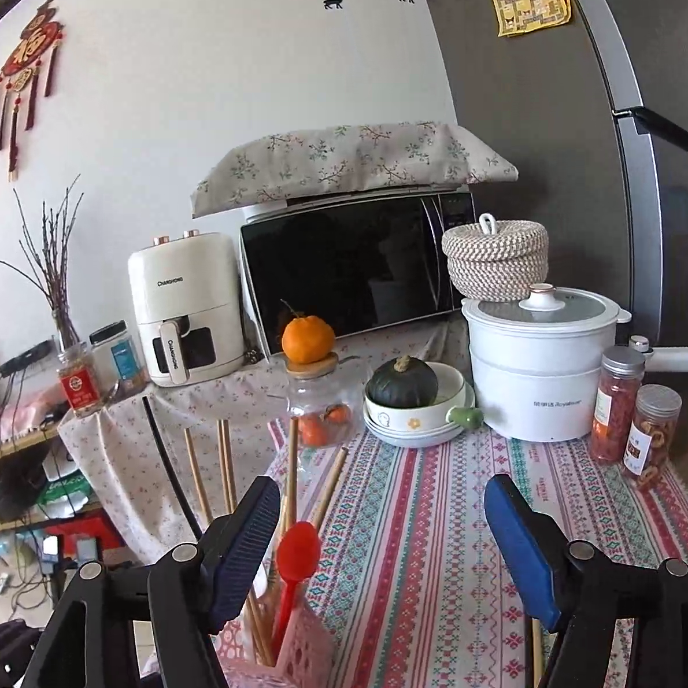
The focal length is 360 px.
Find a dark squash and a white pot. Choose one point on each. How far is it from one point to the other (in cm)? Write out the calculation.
Dark squash: pixel (405, 381), depth ≈ 49.0 cm
White pot: pixel (537, 350), depth ≈ 39.1 cm
Offset in the image plane ≈ 15.5 cm
Depth offset = 49.0 - 39.1 = 9.9 cm
Straight-line distance = sqrt(offset in the image plane^2 + depth offset^2) = sqrt(15.5^2 + 9.9^2) = 18.4 cm
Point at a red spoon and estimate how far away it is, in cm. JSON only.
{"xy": [299, 546], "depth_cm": 17.7}
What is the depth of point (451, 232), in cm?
49.9
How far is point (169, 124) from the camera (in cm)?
60.5
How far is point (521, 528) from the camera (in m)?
0.08
